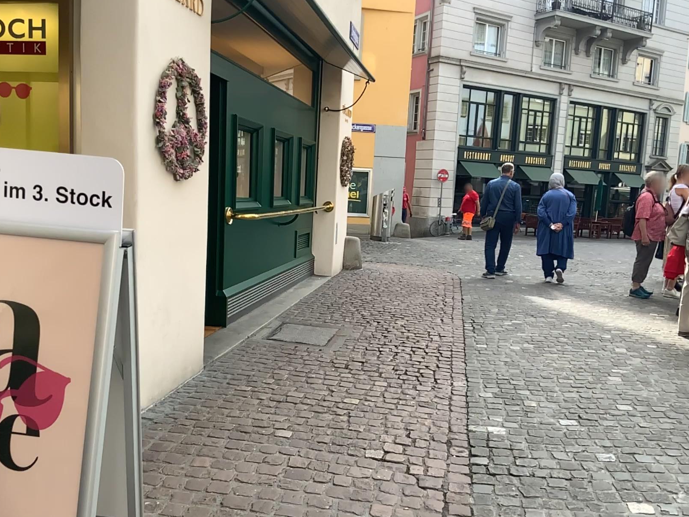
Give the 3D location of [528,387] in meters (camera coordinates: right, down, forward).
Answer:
(1.23, 0.87, 4.54)

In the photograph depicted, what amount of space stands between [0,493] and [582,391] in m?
3.72

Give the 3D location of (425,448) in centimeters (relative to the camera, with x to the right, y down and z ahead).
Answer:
(42, 97, 347)

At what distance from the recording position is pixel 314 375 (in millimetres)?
4636

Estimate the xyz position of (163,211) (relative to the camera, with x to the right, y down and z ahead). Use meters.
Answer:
(-0.99, -0.25, 3.73)

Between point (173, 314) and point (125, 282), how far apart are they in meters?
2.24

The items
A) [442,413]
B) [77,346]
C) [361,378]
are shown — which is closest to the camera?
[77,346]

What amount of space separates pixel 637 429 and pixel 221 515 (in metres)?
2.39

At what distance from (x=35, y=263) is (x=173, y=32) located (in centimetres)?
238

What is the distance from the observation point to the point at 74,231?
170cm

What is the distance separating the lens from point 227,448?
3280 millimetres

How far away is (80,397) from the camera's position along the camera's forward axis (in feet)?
5.46

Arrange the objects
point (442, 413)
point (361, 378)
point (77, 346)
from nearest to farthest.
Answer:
point (77, 346) → point (442, 413) → point (361, 378)

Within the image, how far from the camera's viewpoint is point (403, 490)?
2.98 metres

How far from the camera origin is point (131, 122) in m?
3.40

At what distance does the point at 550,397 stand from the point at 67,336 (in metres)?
3.40

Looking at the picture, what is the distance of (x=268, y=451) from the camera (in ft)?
10.8

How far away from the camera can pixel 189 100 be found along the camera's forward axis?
12.8 feet

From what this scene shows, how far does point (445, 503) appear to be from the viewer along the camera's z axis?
289 centimetres

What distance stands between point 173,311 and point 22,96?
143 cm

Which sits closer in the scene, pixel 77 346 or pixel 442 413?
pixel 77 346
